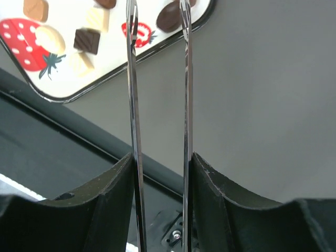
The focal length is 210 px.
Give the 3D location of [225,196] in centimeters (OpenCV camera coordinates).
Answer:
(2.1, 2.5, 7.3)

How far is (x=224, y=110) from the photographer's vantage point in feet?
0.906

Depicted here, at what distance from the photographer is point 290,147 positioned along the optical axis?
284mm

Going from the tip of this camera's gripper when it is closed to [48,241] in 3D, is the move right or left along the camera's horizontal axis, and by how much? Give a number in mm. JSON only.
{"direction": "left", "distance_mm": 21}

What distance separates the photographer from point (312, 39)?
0.801ft

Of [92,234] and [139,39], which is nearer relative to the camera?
[92,234]

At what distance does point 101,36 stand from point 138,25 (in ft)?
0.161

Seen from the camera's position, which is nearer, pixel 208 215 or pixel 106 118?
pixel 208 215

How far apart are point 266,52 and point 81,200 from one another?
26.6 centimetres

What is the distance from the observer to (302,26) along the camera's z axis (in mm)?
241

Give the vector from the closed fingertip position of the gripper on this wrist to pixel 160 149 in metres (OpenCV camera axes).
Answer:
(-0.007, 0.011, 0.151)

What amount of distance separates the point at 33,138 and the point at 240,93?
0.305m

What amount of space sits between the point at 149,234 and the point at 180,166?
128 mm

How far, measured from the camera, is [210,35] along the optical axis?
25.1 cm

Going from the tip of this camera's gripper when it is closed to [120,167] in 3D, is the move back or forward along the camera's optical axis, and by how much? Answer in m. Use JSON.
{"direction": "back", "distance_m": 0.041}

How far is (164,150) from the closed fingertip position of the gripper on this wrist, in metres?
0.151

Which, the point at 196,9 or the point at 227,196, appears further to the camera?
the point at 196,9

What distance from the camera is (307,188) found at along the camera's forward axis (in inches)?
11.82

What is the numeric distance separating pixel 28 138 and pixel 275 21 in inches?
14.63

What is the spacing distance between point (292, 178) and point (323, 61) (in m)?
0.163

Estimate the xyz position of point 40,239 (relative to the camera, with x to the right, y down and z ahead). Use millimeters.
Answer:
(-24, 21, 39)

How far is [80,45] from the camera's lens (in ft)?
0.833

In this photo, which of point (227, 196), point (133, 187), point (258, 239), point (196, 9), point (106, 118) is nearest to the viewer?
point (258, 239)

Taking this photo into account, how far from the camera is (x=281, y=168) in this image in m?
0.294

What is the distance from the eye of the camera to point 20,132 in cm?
30.4

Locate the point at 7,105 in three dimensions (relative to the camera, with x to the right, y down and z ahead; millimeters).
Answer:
(-234, -33, 297)

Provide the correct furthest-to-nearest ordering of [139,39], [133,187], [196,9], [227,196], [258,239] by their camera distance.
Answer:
1. [139,39]
2. [196,9]
3. [133,187]
4. [227,196]
5. [258,239]
